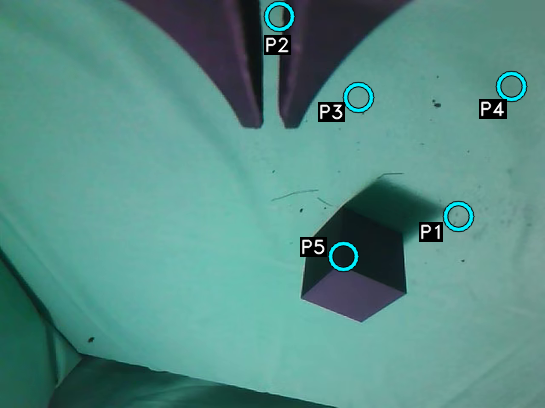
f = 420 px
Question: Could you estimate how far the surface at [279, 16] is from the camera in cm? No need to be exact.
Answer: 21 cm.

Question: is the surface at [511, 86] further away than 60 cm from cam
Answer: No.

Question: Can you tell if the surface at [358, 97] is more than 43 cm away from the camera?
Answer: No.

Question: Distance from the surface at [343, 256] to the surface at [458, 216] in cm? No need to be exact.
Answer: 9 cm.

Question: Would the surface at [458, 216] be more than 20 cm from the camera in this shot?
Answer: Yes.

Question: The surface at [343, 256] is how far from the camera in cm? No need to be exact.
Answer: 27 cm.

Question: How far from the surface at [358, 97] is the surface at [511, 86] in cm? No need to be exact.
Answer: 8 cm.

